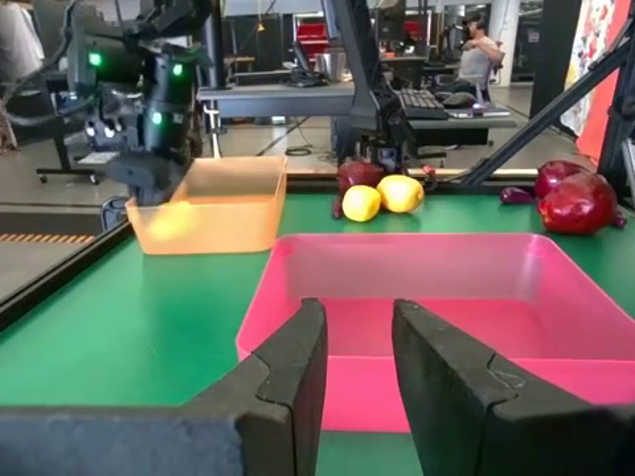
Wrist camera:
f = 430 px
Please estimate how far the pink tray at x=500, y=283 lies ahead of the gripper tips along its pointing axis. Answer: Roughly 0.286 m.
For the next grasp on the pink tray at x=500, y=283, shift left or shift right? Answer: Right.
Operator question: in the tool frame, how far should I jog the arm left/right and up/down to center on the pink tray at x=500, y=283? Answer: 0.165 m to the right, then 0.126 m down.
